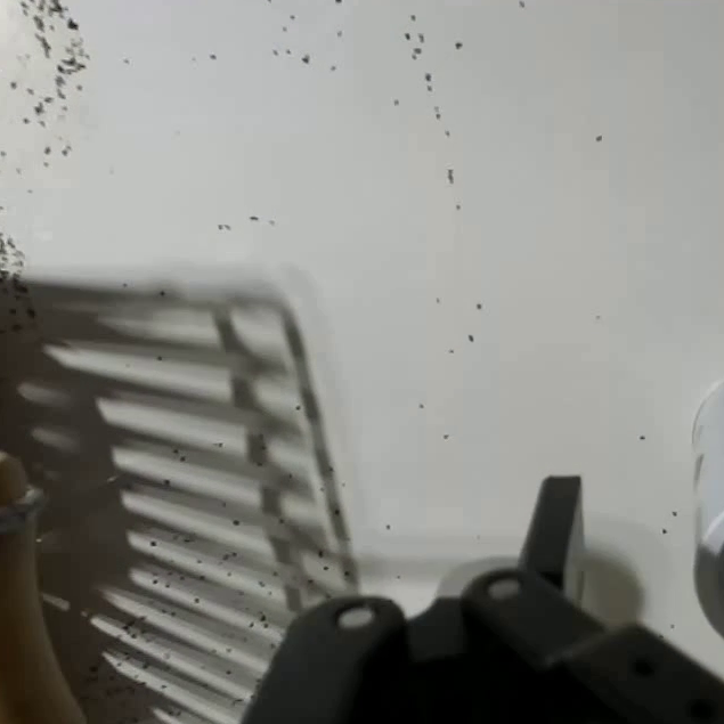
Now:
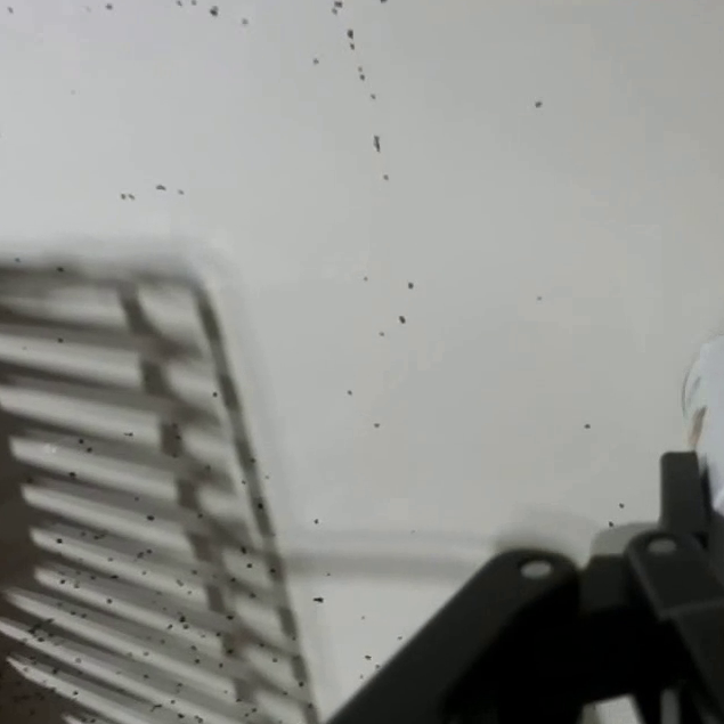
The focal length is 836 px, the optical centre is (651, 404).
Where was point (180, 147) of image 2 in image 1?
[272, 182]
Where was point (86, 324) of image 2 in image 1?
[183, 343]
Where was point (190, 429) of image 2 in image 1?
[275, 439]
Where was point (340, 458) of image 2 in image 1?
[411, 468]
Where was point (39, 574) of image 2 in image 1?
[134, 574]
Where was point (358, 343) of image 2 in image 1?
[429, 360]
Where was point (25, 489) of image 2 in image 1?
[124, 495]
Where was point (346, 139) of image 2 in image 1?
[421, 172]
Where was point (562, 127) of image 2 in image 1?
[621, 158]
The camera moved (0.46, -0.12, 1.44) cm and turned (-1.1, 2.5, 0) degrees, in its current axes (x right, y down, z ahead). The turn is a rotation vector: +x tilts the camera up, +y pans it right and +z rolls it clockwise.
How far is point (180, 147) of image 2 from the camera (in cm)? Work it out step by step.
Same point in image 1: (272, 182)
Lens distortion: small
With the camera's turn undone = (272, 182) rotated by (1.1, -2.5, 0) degrees = (225, 160)
Shift in x = 225 - 180 = 45 px
Pixels from centre = 225 - 651 = -426 px
Depth = (focal length × move right - pixels from centre × move ahead) / shift = (836 × 0.46 - (-426) × 1.44) / 45 = (384.56 - (-613.44)) / 45 = 998 / 45 = 22.2 cm
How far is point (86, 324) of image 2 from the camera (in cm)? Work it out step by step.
Same point in image 1: (183, 343)
Lens distortion: small
With the camera's turn undone = (183, 343) rotated by (1.1, -2.5, 0) degrees = (133, 325)
Shift in x = 133 - 86 = 47 px
Pixels from centre = 133 - 651 = -518 px
Depth = (focal length × move right - pixels from centre × move ahead) / shift = (836 × 0.46 - (-518) × 1.44) / 47 = (384.56 - (-745.92)) / 47 = 1130.48 / 47 = 24.1 cm
